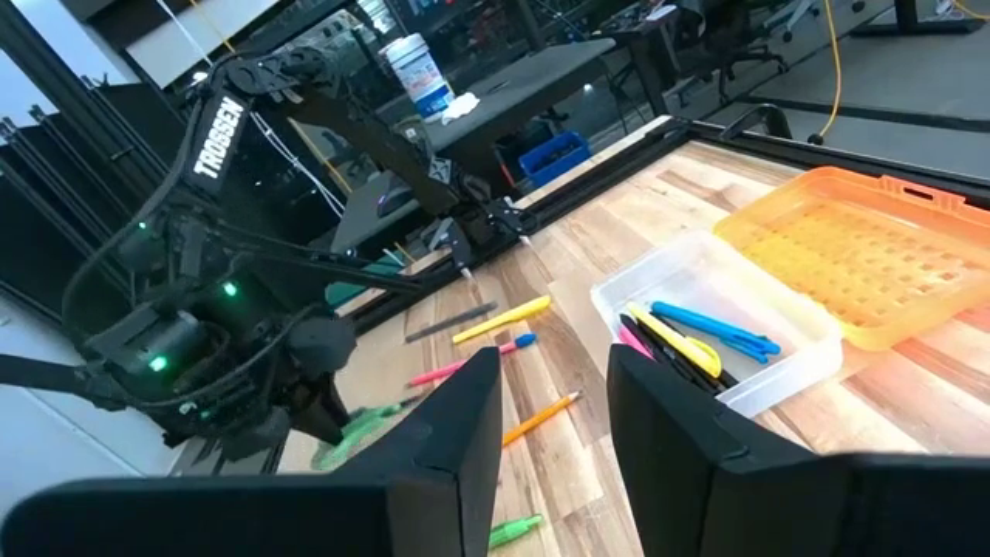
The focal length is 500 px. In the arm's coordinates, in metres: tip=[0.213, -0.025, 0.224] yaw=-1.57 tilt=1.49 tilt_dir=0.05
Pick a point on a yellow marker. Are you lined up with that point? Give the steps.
Yellow marker: pixel (699, 353)
Going straight down, the gripper lands: below the image
Offset right in the image ≈ 0.042 m
Offset up in the image ≈ 0.238 m
Image right, in the arm's axes = (cos(yaw), sin(yaw)) = (cos(-1.57), sin(-1.57)) = (0.001, -1.000)
Image up, in the arm's axes = (-sin(yaw), cos(yaw)) = (1.000, 0.001)
Move = offset right × image right + offset up × image up = 0.042 × (0.001, -1.000) + 0.238 × (1.000, 0.001) = (0.238, -0.042) m
Goal = tip + move = (0.213, -0.025) + (0.238, -0.042) = (0.451, -0.067) m
Length of the move = √(0.238² + (-0.042)²) = 0.242 m
Lined up (within 0.02 m)? 0.242 ≥ 0.02, so no
